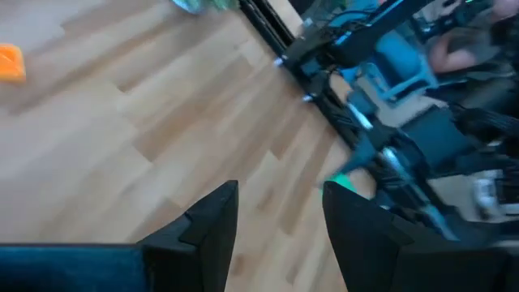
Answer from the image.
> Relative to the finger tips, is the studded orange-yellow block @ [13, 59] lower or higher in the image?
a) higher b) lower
a
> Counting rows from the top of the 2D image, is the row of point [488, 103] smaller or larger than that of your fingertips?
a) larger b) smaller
b
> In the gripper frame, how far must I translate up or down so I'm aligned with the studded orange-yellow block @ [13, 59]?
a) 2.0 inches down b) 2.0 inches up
b
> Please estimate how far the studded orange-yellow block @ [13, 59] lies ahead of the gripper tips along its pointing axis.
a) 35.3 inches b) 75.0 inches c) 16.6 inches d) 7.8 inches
d
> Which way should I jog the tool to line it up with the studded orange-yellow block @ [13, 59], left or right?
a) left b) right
a
